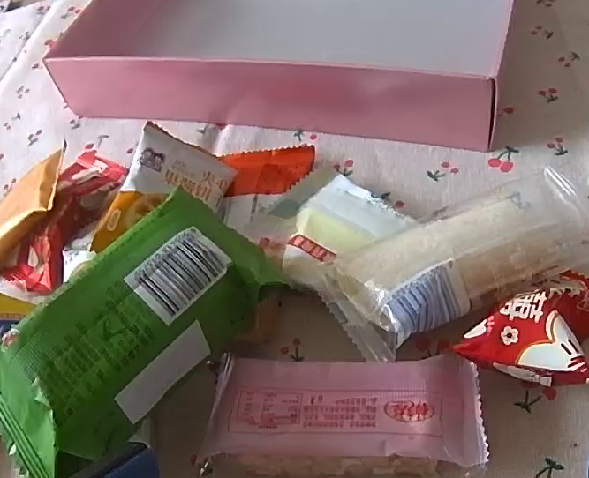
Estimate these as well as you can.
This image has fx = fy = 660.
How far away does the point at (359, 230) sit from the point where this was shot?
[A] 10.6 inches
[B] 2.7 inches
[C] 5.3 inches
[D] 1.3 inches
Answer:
[A] 10.6 inches
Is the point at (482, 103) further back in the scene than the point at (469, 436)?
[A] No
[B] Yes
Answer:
[B] Yes
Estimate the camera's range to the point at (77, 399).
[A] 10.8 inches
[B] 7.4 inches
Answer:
[B] 7.4 inches
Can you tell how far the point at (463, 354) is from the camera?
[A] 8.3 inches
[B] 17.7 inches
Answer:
[A] 8.3 inches
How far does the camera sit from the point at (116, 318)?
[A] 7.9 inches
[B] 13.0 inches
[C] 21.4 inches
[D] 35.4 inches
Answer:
[A] 7.9 inches
